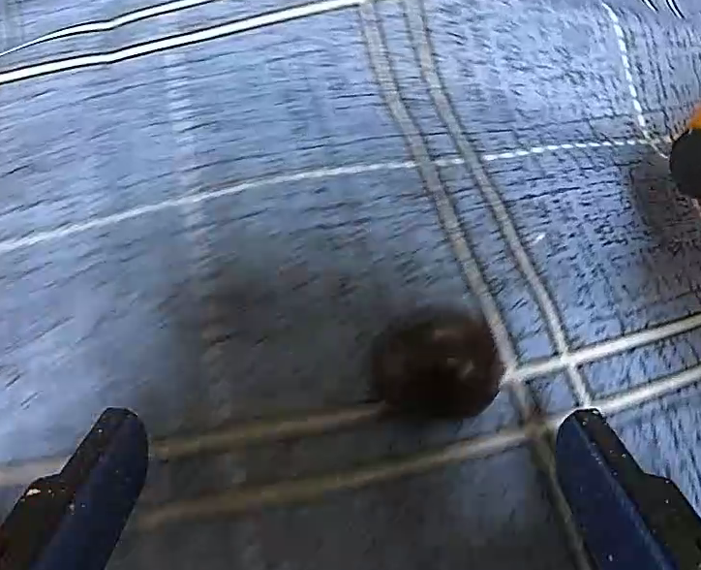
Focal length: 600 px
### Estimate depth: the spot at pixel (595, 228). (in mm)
Close to 167 millimeters.

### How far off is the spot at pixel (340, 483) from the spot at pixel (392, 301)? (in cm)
I get 5 centimeters.

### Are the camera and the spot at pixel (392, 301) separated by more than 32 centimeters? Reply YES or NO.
NO.

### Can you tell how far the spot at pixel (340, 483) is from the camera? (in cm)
Somewhere near 12 centimeters.

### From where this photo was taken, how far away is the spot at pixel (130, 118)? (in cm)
It's about 18 centimeters away.

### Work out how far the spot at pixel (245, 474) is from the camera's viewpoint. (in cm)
It's roughly 12 centimeters from the lens.

